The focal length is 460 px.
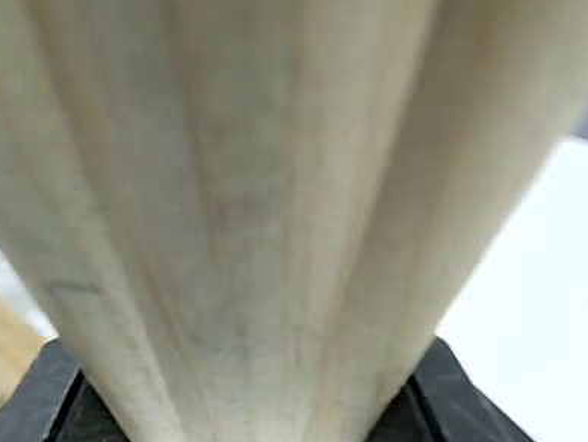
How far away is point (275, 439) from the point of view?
6.8cm

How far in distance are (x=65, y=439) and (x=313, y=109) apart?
0.05 metres

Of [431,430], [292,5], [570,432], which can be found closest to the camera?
[292,5]

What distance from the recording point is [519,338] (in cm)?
24.8

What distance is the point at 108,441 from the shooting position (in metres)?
0.07

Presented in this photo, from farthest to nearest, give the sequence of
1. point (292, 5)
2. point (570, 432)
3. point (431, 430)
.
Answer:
point (570, 432) → point (431, 430) → point (292, 5)

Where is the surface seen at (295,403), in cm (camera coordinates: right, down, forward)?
(0.0, 2.5, 6.1)

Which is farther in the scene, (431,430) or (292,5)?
(431,430)

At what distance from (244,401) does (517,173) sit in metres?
0.04

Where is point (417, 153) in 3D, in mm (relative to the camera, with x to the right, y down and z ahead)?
(10, -5, 41)

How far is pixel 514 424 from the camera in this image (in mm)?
61

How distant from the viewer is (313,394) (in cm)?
6.1

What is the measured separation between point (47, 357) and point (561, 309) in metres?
0.27

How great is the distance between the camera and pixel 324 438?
0.07m

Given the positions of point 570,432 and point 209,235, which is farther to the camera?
point 570,432

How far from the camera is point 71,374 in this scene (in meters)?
0.06

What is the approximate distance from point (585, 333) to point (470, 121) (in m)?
0.26

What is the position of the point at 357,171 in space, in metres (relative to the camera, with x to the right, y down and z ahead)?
(0.005, -0.004, 0.042)

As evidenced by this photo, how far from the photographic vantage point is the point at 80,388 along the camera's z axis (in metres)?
0.06

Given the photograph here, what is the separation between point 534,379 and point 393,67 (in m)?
0.24

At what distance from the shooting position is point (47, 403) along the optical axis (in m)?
0.06

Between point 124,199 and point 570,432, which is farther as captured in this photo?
point 570,432
